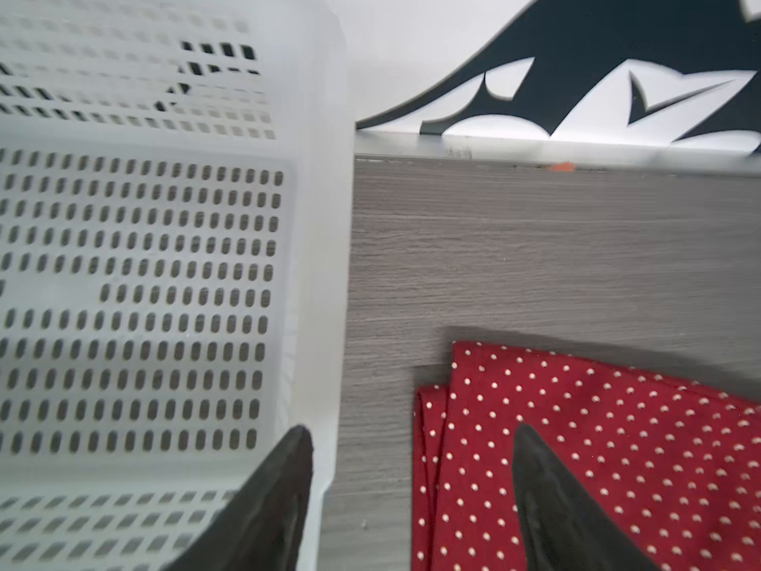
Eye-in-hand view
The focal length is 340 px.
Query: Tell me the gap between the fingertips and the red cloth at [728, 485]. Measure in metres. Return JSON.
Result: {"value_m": 0.282}
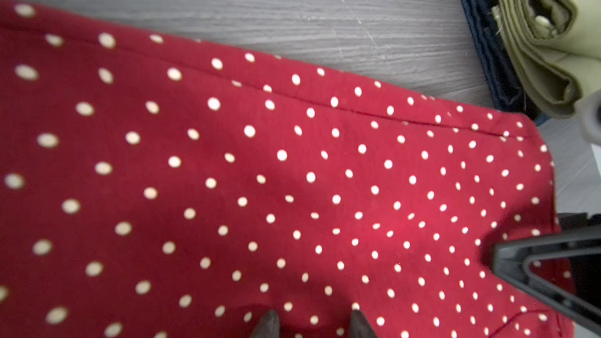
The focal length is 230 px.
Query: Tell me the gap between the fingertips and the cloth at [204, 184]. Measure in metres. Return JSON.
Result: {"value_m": 0.068}
